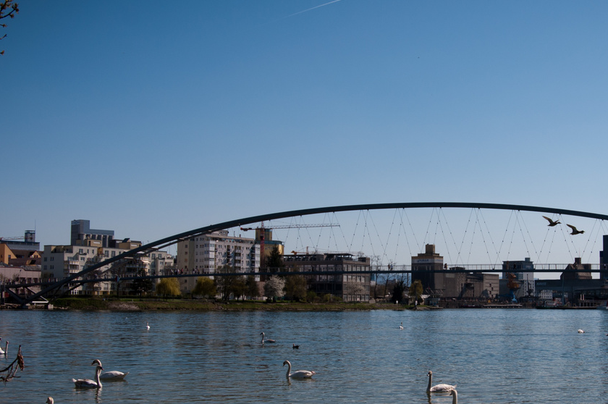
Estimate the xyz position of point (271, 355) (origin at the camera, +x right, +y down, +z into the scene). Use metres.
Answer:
(-1.57, 7.79, 35.51)

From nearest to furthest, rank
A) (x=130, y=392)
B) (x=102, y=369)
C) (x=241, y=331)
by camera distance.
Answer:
1. (x=130, y=392)
2. (x=102, y=369)
3. (x=241, y=331)

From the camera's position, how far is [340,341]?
49342 millimetres

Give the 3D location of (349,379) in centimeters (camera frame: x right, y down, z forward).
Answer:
(166, 640, 2487)

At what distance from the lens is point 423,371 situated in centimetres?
2776

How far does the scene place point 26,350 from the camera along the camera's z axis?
36.7 metres

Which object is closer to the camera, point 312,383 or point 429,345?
point 312,383

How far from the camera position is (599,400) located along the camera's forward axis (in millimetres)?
19219

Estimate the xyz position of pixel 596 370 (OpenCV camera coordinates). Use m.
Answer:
(12.57, 7.23, 28.53)

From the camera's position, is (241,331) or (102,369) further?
(241,331)

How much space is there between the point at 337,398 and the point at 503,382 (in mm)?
7476

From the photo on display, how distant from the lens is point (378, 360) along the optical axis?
33.7 metres

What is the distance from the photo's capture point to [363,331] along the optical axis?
64476 mm

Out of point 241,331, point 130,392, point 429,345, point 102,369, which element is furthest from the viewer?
point 241,331

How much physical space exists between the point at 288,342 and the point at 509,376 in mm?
22528

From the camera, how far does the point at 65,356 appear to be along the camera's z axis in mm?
33504

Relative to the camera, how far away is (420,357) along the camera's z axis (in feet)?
118

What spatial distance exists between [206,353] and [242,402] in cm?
1753

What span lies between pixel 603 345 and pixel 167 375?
3436 cm

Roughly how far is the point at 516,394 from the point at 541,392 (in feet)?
3.60

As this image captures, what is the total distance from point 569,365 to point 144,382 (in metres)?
19.2

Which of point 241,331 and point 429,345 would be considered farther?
point 241,331

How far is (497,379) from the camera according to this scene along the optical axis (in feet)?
82.6
